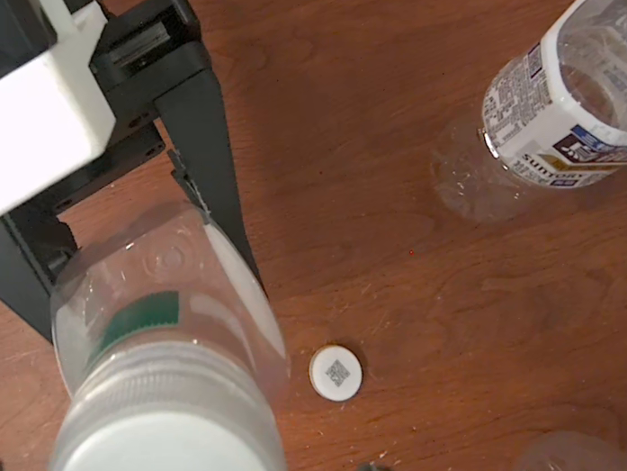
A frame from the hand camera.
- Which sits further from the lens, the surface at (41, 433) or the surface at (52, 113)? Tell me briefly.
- The surface at (41, 433), by depth.
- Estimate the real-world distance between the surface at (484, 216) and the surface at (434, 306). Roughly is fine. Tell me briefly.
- I'd say 0.06 meters.
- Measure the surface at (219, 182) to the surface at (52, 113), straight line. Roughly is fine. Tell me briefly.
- The distance is about 0.07 meters.
